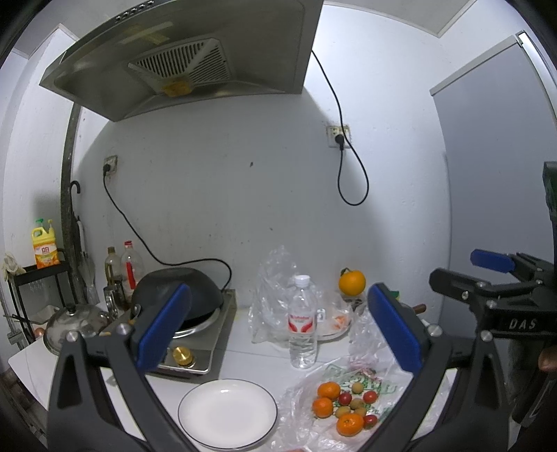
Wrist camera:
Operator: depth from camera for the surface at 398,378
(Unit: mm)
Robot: Close to 310 mm.
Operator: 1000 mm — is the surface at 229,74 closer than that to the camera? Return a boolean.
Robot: True
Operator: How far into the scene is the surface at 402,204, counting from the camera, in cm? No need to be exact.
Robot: About 76 cm from the camera.
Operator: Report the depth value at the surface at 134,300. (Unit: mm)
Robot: Roughly 486 mm from the viewpoint.
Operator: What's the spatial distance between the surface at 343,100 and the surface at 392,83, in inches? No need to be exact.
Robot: About 12 in, straight-line.
